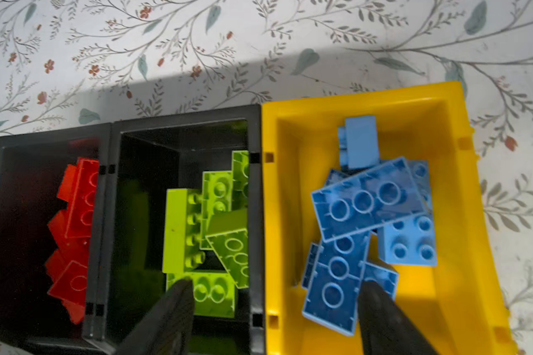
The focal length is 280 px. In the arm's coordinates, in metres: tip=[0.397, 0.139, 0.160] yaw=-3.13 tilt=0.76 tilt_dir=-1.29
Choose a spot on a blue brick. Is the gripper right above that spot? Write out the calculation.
Blue brick: at (377, 196)
Going straight down, the gripper lands at: (315, 258)
Offset right in the image ≈ 0.041 m
Offset up in the image ≈ 0.038 m
Image right, in the arm's axes = (cos(yaw), sin(yaw)) = (cos(-3.13), sin(-3.13)) = (-1.000, -0.012)
Image up, in the arm's axes = (-sin(yaw), cos(yaw)) = (0.012, -1.000)
Move = offset right · image right + offset up · image up = 0.041 · (-1.000, -0.012) + 0.038 · (0.012, -1.000) = (-0.041, -0.038) m
Target = tip + move = (0.397, 0.139) + (-0.041, -0.038) = (0.356, 0.101) m
Distance to move = √((-0.041)² + (-0.038)²) = 0.056 m
Lined up (within 0.02 m)? 0.056 ≥ 0.02, so no
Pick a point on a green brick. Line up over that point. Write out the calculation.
Green brick: at (215, 288)
Going straight down, the gripper lands at: (315, 258)
Offset right in the image ≈ -0.090 m
Offset up in the image ≈ -0.030 m
Image right, in the arm's axes = (cos(yaw), sin(yaw)) = (cos(-3.13), sin(-3.13)) = (-1.000, -0.012)
Image up, in the arm's axes = (-sin(yaw), cos(yaw)) = (0.012, -1.000)
Move = offset right · image right + offset up · image up = -0.090 · (-1.000, -0.012) + (-0.030) · (0.012, -1.000) = (0.090, 0.031) m
Target = tip + move = (0.397, 0.139) + (0.090, 0.031) = (0.487, 0.170) m
Distance to move = √(0.090² + 0.031²) = 0.095 m
Lined up before moving (within 0.02 m)? 0.095 ≥ 0.02, so no
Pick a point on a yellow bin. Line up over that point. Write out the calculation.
Yellow bin: at (451, 302)
Going straight down, the gripper lands at: (315, 258)
Offset right in the image ≈ 0.085 m
Offset up in the image ≈ -0.024 m
Image right, in the arm's axes = (cos(yaw), sin(yaw)) = (cos(-3.13), sin(-3.13)) = (-1.000, -0.012)
Image up, in the arm's axes = (-sin(yaw), cos(yaw)) = (0.012, -1.000)
Move = offset right · image right + offset up · image up = 0.085 · (-1.000, -0.012) + (-0.024) · (0.012, -1.000) = (-0.085, 0.023) m
Target = tip + move = (0.397, 0.139) + (-0.085, 0.023) = (0.312, 0.162) m
Distance to move = √((-0.085)² + 0.023²) = 0.088 m
Lined up before moving (within 0.02 m)? 0.088 ≥ 0.02, so no
